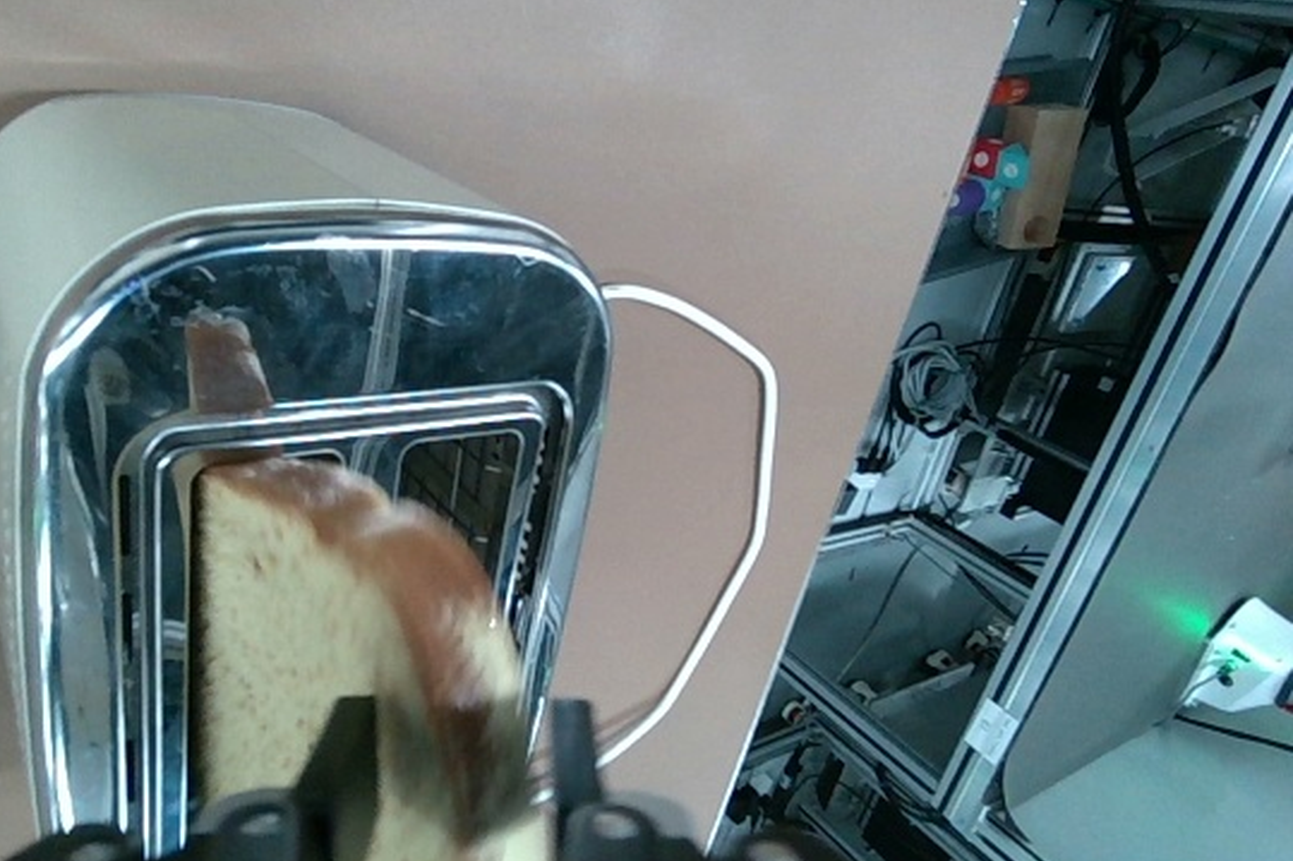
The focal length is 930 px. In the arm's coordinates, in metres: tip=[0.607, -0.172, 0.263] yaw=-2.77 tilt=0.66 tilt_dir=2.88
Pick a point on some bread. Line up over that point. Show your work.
Bread: at (337, 591)
Going straight down, the gripper lands at: (470, 754)
Gap right in the picture ≈ -0.011 m
Gap up in the picture ≈ 0.021 m
Picture right, in the arm's axes = (cos(yaw), sin(yaw)) = (cos(-2.77), sin(-2.77)) = (-0.932, -0.363)
Picture up, in the arm's axes = (-sin(yaw), cos(yaw)) = (0.363, -0.932)
Move = gap right × picture right + gap up × picture up = -0.011 × (-0.932, -0.363) + 0.021 × (0.363, -0.932) = (0.018, -0.016) m
New position = tip + move = (0.607, -0.172) + (0.018, -0.016) = (0.625, -0.188) m
Length of the move = √(0.018² + (-0.016)²) = 0.024 m
Lined up to begin with (within 0.02 m)? 0.024 ≥ 0.02, so no
